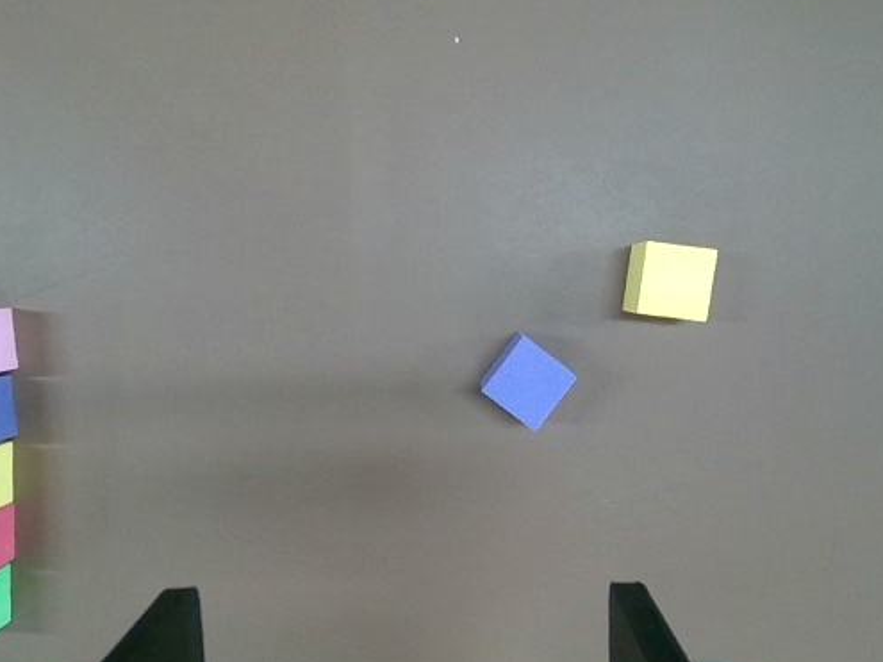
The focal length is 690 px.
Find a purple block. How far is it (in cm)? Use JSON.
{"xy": [528, 379], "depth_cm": 59.5}
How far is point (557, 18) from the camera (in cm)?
62.1
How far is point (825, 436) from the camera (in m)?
0.651
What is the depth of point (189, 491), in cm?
67.8
